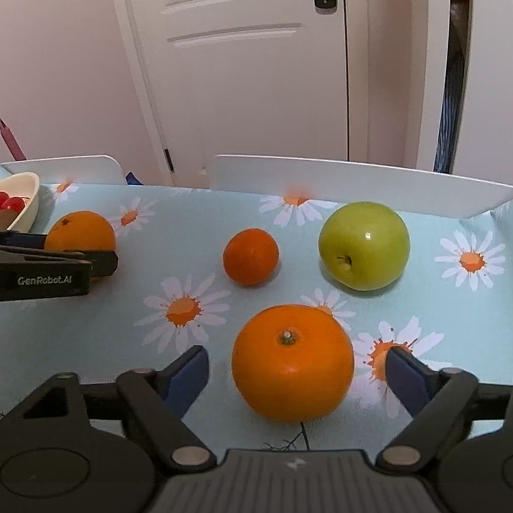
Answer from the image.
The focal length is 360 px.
1. I'm curious how wide the tangerine seen at (293,356) is.
5.6 centimeters
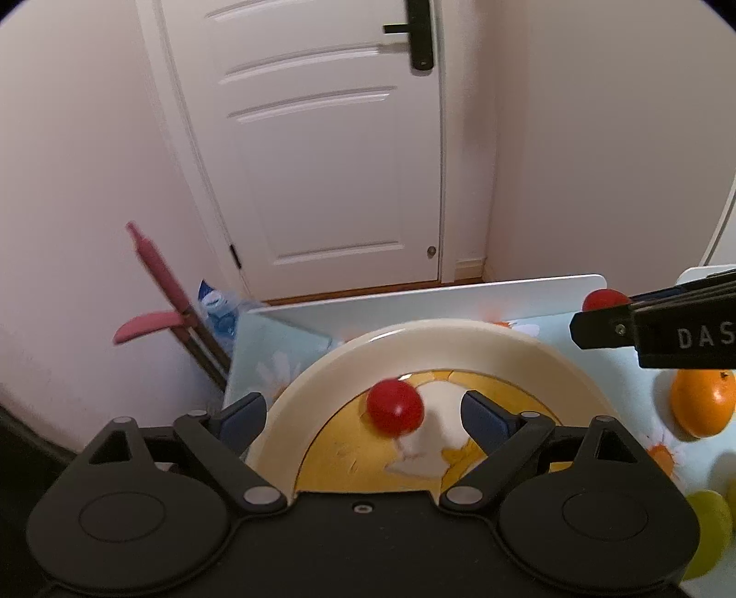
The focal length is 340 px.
2. I'm curious how wide the red fruit seen at (394,407) is.
3.0 centimeters
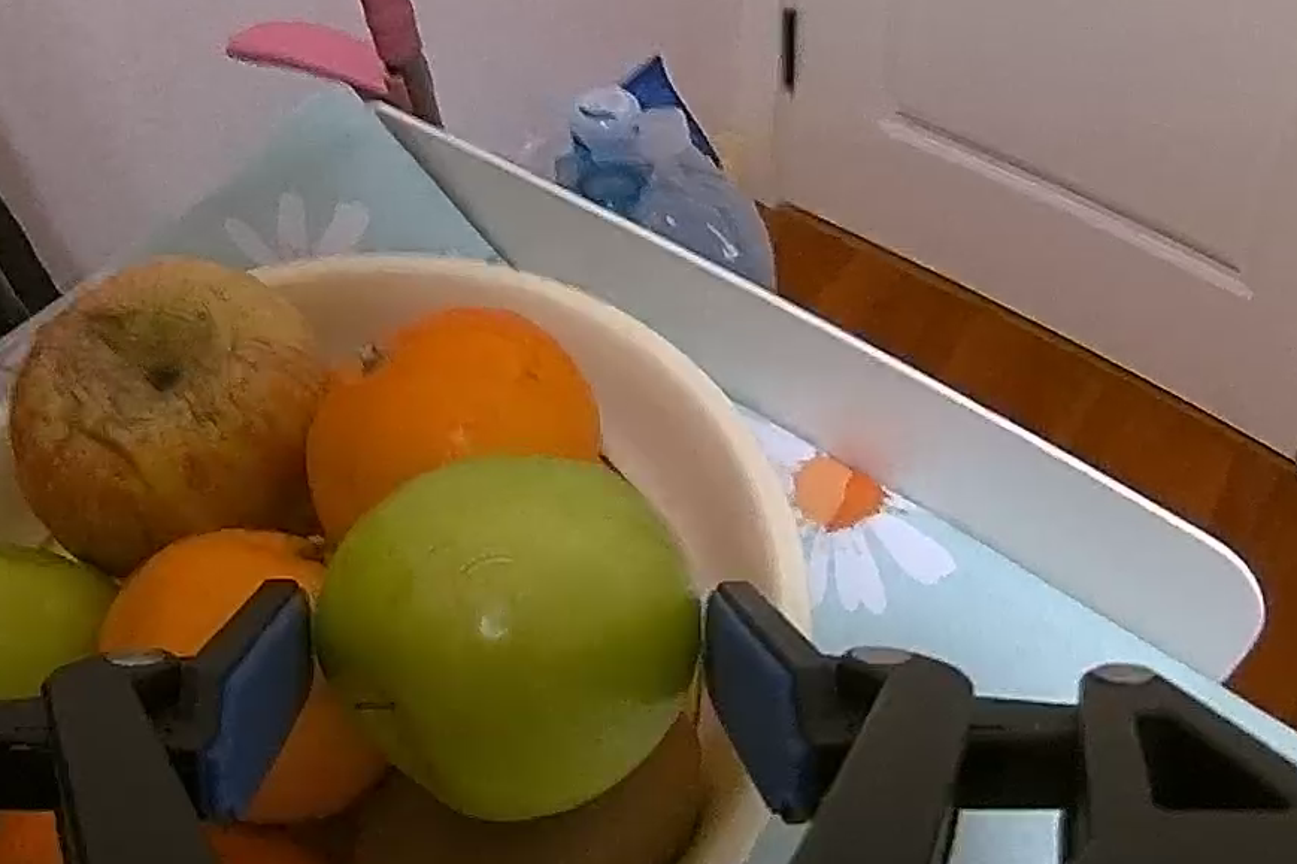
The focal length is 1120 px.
3. I'm curious how wide the large green fruit seen at (512,611) is.
4.4 centimeters
